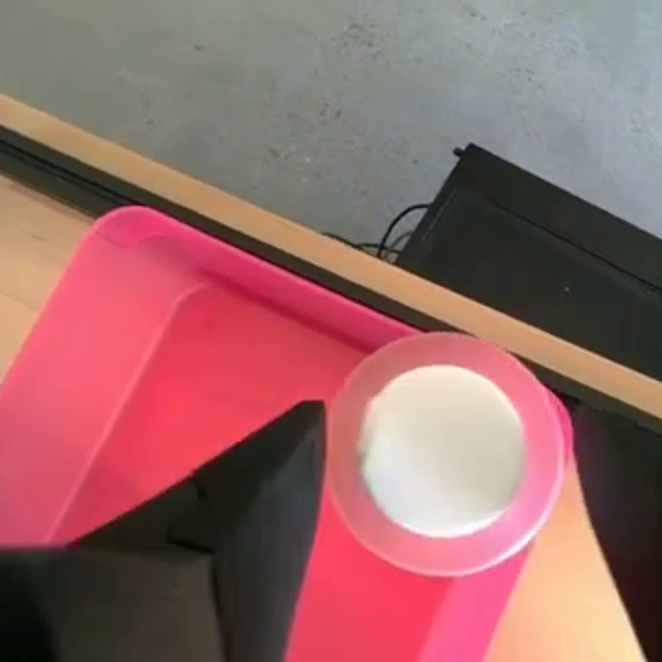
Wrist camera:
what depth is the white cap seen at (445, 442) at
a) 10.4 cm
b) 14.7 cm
a
